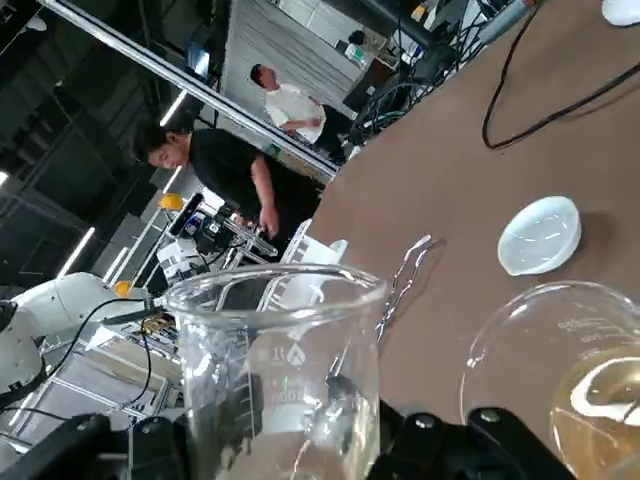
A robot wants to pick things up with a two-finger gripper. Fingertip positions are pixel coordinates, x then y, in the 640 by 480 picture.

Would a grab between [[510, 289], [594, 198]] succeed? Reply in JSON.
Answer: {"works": true}

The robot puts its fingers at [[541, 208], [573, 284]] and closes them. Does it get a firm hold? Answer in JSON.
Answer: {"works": true}

